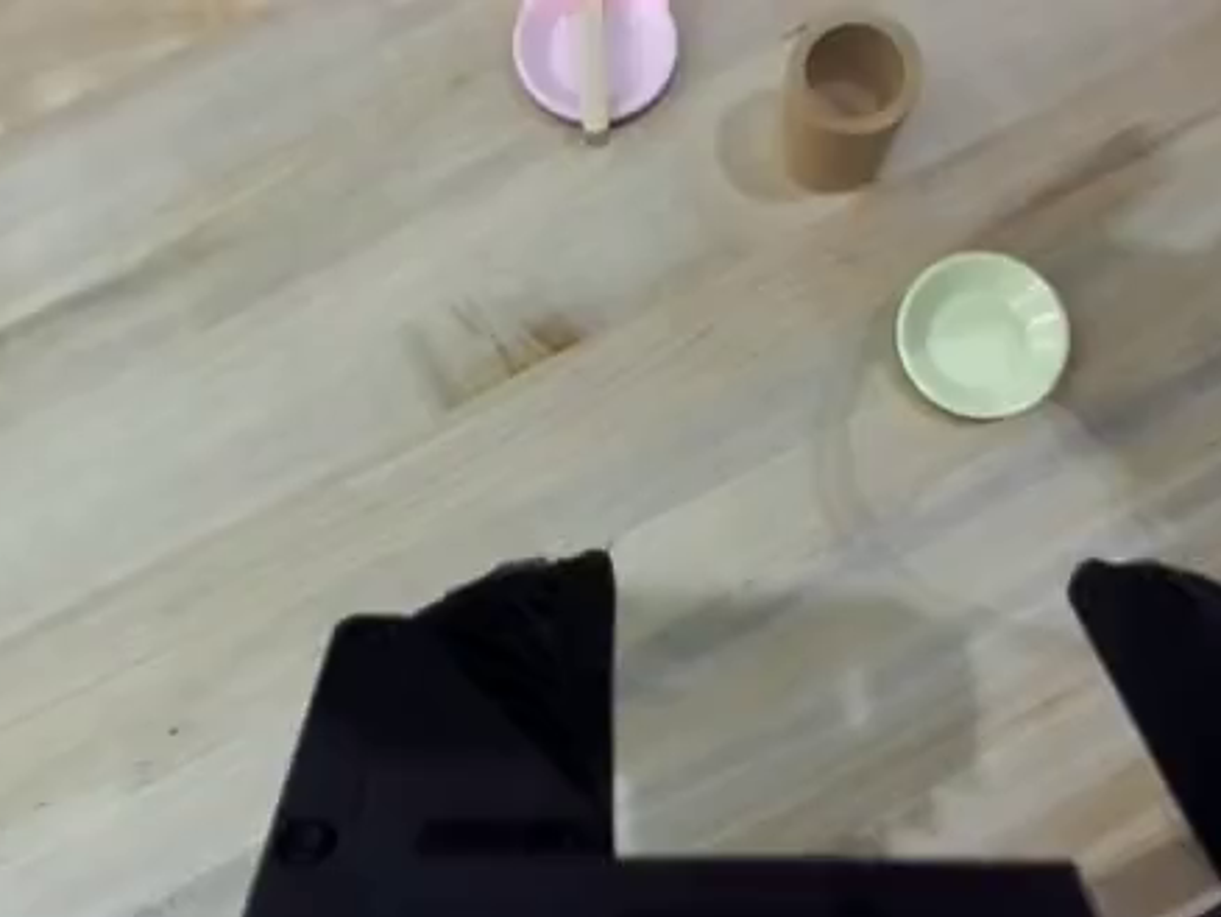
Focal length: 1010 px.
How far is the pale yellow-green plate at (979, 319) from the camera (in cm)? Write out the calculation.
Real span ≈ 7.8 cm
Edge pixels: (899, 337), (1069, 337)
Apparent span = 1069 - 899 = 170 px
Distance from the camera = focal length * real span / apparent span = 1010 * 7.8 / 170 = 46.3 cm
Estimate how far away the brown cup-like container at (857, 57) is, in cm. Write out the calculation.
Real span ≈ 5.6 cm
Edge pixels: (784, 103), (915, 103)
Apparent span = 915 - 784 = 131 px
Distance from the camera = focal length * real span / apparent span = 1010 * 5.6 / 131 = 43.2 cm
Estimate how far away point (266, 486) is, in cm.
47.6
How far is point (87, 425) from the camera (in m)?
0.481
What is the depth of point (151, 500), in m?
0.476
